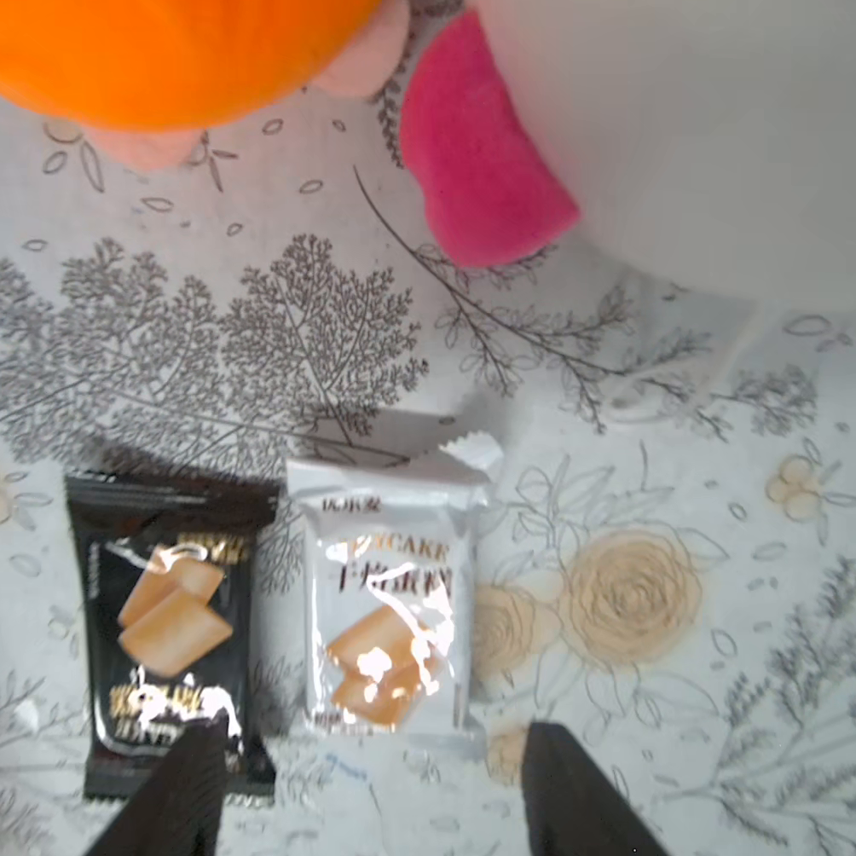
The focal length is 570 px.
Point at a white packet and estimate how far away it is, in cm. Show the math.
Location: (384, 519)
Opposite edges: (394, 468), (415, 734)
Span in pixels = sqrt((415 - 394)^2 + (734 - 468)^2) = 267 px
Actual span: about 6.8 cm
Depth = focal length * actual span / span in pixels = 570 * 6.8 / 267 = 14.5 cm
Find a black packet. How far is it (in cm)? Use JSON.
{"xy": [146, 523], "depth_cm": 14.6}
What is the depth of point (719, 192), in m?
0.085
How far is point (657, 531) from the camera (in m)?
0.156
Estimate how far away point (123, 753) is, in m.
0.156
